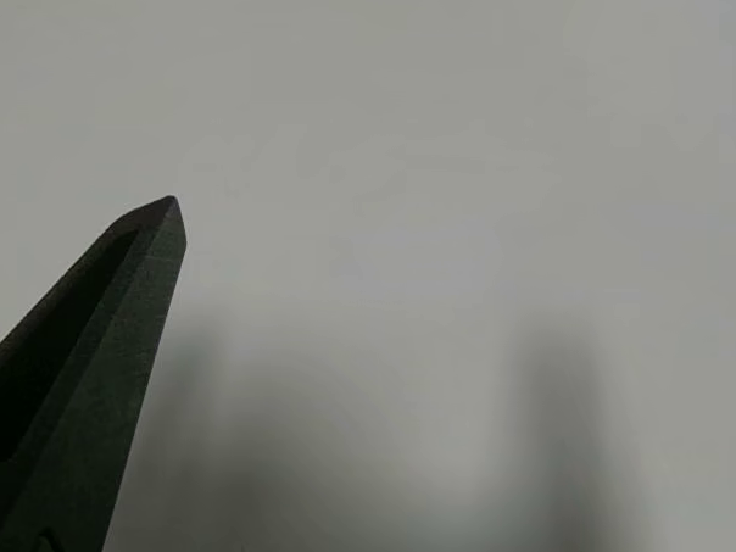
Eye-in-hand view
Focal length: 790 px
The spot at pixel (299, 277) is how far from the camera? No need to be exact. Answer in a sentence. That's 23 centimetres.
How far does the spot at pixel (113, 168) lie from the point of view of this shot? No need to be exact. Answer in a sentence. The depth is 26 centimetres.
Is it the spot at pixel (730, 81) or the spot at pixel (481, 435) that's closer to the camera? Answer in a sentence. I'd say the spot at pixel (481, 435).
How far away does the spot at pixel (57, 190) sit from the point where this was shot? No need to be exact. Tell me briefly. 25 centimetres from the camera.
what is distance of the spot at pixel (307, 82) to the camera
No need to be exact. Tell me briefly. 28 centimetres.
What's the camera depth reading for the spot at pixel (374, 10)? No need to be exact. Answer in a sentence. The spot at pixel (374, 10) sits about 30 centimetres away.
